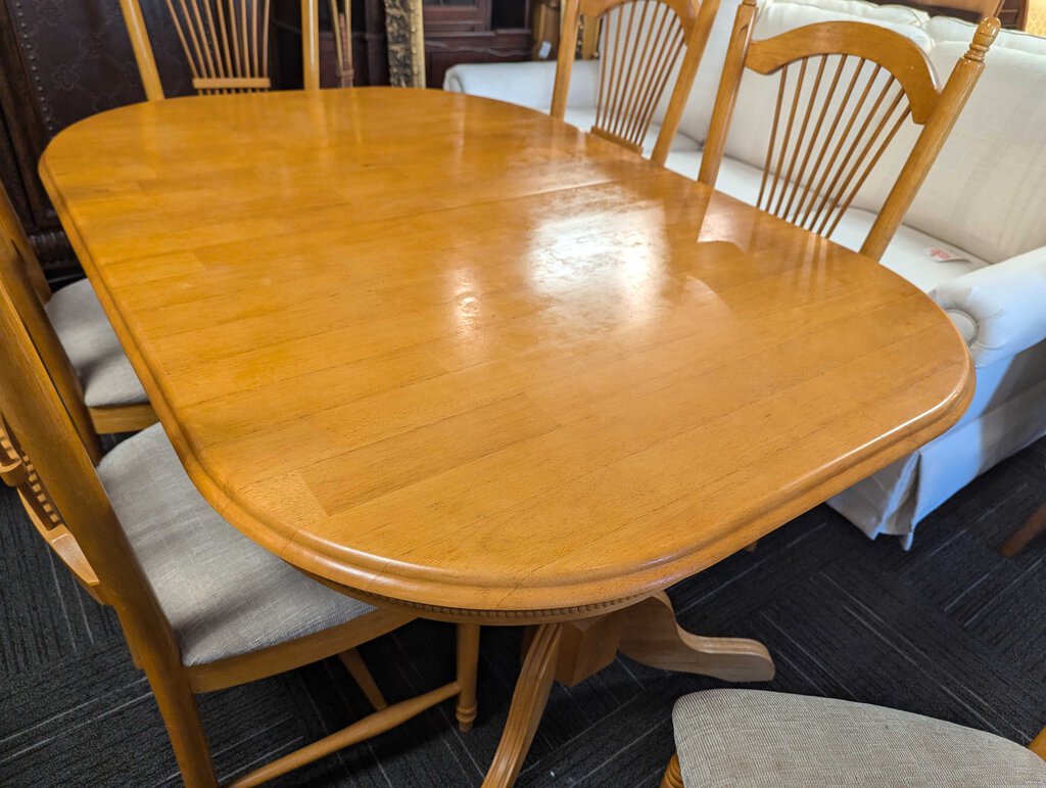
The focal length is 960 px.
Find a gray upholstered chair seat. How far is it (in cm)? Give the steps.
Position in the image: (209, 562)
Endpoints: (102, 460), (291, 640)
Size in the image = sqrt((291 - 102)**2 + (640 - 460)**2) = 261 px
Actual size ~ 32.3 cm
Distance from the camera = focal length * actual size / size in the image = 960 * 32.3 / 261 = 118.8 cm
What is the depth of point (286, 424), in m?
1.052
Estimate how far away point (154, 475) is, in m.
1.304
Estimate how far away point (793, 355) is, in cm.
122.4
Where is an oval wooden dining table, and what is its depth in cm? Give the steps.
Position in the image: (492, 358)
Endpoints: (66, 226), (907, 452)
Size in the image = sqrt((907 - 66)**2 + (452 - 226)**2) = 871 px
Actual size ~ 111.4 cm
Distance from the camera = focal length * actual size / size in the image = 960 * 111.4 / 871 = 122.8 cm
